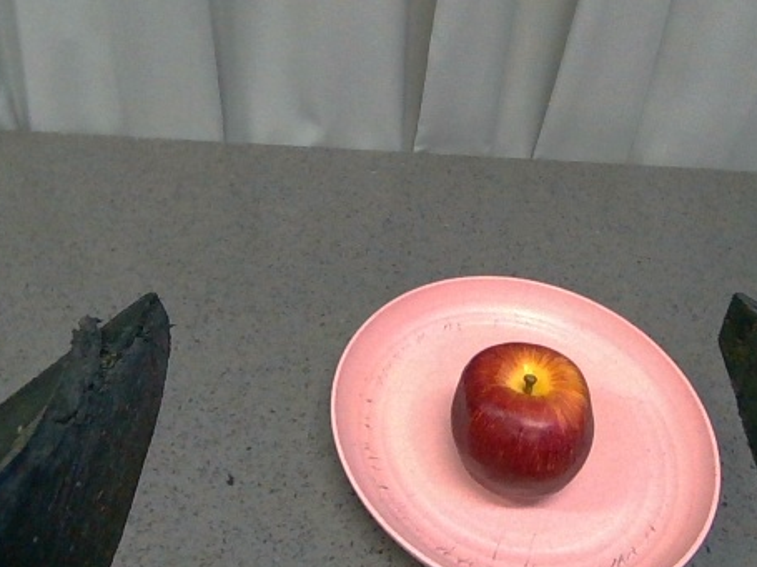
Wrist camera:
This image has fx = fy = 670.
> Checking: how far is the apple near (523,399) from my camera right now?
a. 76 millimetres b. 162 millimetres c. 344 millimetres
c. 344 millimetres
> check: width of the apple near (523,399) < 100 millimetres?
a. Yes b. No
a. Yes
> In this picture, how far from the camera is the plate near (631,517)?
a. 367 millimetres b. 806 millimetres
a. 367 millimetres
